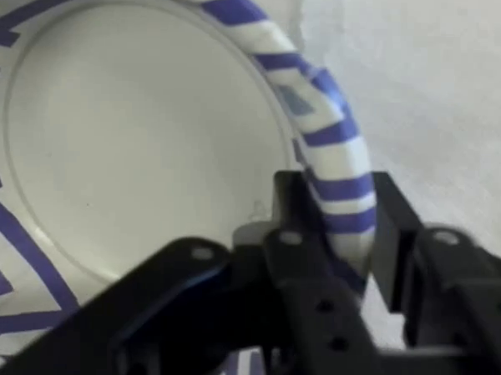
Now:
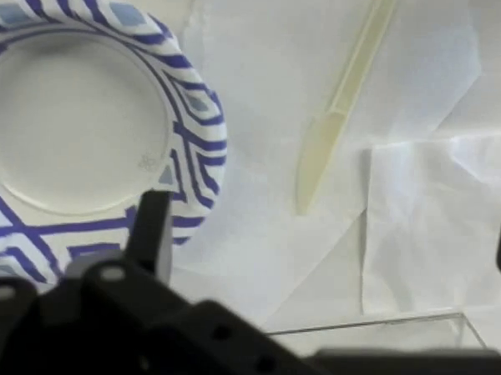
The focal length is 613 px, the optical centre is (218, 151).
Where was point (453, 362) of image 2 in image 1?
on the gripper
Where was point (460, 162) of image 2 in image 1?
out of view
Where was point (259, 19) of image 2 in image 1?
out of view
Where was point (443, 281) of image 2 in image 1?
out of view
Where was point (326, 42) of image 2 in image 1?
out of view
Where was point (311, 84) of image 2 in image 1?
out of view
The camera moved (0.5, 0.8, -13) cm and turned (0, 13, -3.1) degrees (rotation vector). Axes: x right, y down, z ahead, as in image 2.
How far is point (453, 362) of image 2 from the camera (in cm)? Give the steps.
Match in image 1: it moves with the camera, so can't triangulate
Depth by eye ≈ 9.4 cm
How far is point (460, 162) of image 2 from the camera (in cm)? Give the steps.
Match in image 1: out of view, so can't triangulate
Depth by eye ≈ 34.9 cm
